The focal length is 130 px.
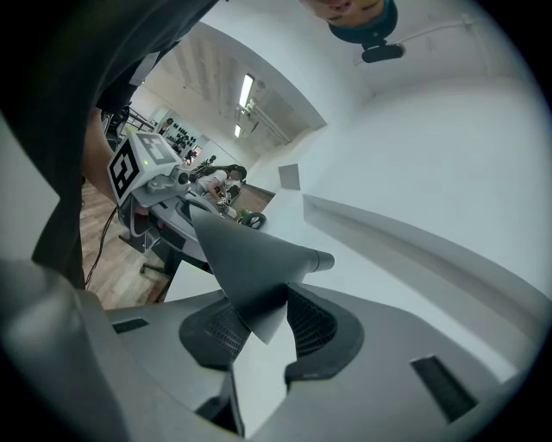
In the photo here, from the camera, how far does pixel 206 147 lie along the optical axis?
534.4 cm

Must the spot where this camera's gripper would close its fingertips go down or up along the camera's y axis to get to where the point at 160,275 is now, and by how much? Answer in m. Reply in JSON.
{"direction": "down", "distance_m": 0.509}

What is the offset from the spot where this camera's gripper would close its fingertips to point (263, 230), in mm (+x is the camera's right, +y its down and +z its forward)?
(-85, 37, 899)

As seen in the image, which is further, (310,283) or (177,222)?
(310,283)

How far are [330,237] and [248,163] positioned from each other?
634.4 cm

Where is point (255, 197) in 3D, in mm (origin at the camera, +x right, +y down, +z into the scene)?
(-407, -459, 2674)

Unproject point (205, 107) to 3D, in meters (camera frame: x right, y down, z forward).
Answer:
(-3.315, -5.335, 4.654)

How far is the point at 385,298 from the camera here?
370 mm

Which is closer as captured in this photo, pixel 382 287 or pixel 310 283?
pixel 382 287

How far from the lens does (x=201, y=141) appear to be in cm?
520.0

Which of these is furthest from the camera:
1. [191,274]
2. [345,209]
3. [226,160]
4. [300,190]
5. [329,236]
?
[226,160]

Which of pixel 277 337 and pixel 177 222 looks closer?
pixel 177 222

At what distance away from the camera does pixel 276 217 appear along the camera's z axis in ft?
3.264

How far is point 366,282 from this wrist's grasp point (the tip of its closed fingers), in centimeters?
57.8

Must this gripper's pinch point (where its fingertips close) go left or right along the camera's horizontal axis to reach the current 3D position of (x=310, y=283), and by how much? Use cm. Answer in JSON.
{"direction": "right", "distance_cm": 20.0}

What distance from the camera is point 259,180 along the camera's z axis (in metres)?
2.772

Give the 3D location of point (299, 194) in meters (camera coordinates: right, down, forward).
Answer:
(0.184, -0.186, 0.966)

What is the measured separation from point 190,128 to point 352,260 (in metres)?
7.675

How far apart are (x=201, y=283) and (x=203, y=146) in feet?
22.345

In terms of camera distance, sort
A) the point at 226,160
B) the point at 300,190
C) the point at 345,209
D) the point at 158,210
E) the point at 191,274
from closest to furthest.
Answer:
1. the point at 158,210
2. the point at 191,274
3. the point at 345,209
4. the point at 300,190
5. the point at 226,160

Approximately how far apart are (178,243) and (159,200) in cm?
5.6

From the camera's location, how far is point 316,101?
2.850 ft

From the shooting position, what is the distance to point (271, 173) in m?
2.407

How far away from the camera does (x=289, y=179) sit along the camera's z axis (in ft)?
3.573

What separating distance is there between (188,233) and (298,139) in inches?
116.66

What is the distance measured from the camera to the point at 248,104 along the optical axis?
7.884 feet

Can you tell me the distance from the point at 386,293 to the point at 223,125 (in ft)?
24.300
